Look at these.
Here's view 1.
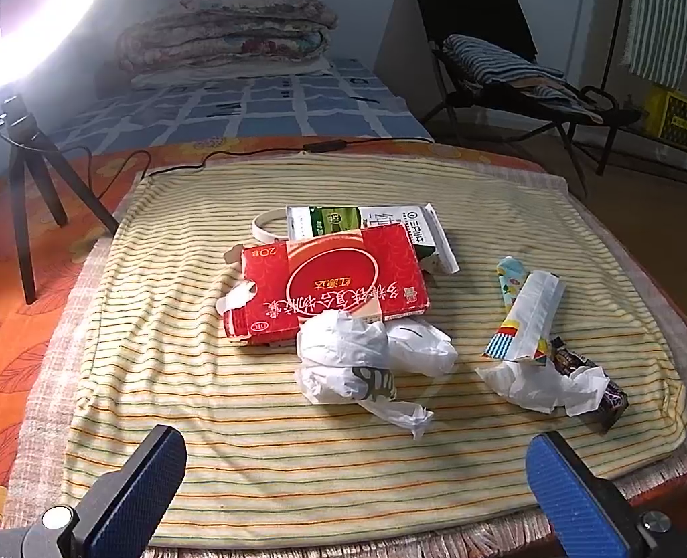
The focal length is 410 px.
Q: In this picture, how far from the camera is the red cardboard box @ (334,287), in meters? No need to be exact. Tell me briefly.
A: About 0.29 metres from the camera.
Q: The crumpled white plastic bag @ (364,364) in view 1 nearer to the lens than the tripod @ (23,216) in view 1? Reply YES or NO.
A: YES
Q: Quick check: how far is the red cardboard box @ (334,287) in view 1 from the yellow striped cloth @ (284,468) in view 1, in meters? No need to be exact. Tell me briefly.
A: Around 0.13 metres, point to point.
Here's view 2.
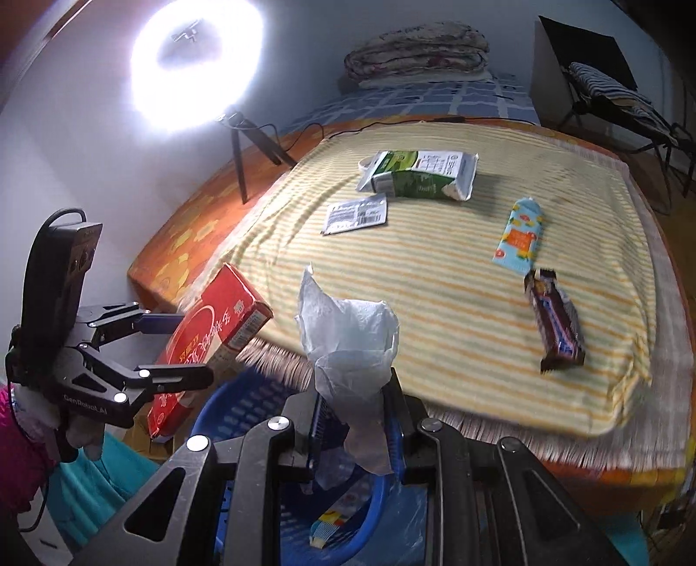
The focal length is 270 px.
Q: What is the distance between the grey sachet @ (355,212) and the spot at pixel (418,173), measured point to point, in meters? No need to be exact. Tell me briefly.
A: Around 0.09 metres.
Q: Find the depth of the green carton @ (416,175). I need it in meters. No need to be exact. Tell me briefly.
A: Estimated at 0.28 metres.
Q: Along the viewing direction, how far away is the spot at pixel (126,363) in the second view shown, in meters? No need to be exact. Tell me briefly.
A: Depth: 0.63 metres.
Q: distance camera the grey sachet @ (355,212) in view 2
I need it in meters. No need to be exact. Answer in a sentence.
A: I'd estimate 0.32 metres.
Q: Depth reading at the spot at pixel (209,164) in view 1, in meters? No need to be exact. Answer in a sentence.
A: The depth is 0.51 metres.
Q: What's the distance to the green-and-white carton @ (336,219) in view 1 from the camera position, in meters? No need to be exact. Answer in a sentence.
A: That's 0.36 metres.
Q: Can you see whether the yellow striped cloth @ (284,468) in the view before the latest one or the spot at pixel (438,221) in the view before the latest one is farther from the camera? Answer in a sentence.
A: My answer is the spot at pixel (438,221) in the view before the latest one.
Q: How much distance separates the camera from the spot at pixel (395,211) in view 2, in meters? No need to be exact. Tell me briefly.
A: About 0.30 metres from the camera.
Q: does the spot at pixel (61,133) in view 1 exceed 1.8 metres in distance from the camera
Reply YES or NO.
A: NO
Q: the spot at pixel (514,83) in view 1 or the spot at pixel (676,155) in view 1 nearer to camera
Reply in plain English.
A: The spot at pixel (514,83) in view 1, by the look of it.
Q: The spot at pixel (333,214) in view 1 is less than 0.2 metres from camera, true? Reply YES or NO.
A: NO
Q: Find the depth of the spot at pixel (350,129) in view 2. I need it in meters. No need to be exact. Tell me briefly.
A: 0.58 metres from the camera.
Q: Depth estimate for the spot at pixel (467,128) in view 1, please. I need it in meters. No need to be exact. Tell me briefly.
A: About 1.87 metres from the camera.
